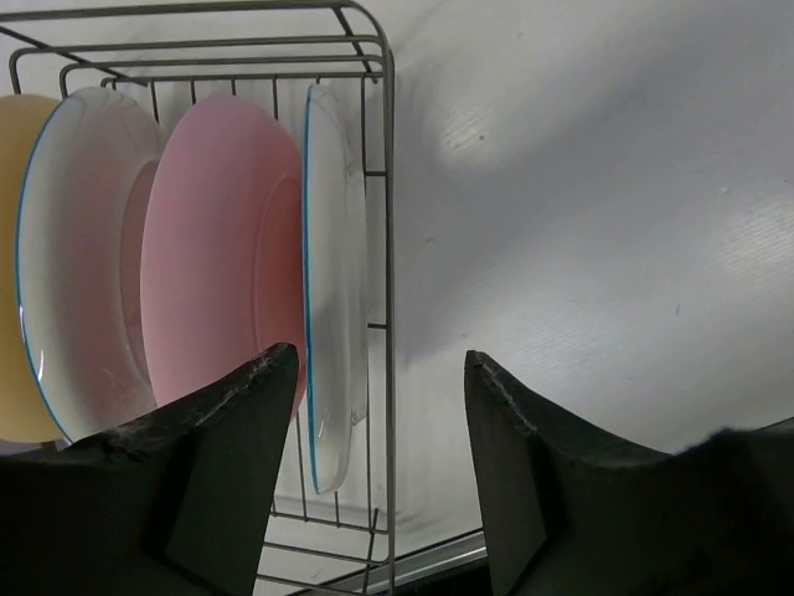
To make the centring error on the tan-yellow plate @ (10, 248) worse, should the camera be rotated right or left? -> right
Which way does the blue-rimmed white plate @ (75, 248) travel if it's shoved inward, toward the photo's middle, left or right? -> right
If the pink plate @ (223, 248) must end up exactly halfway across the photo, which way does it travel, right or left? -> right
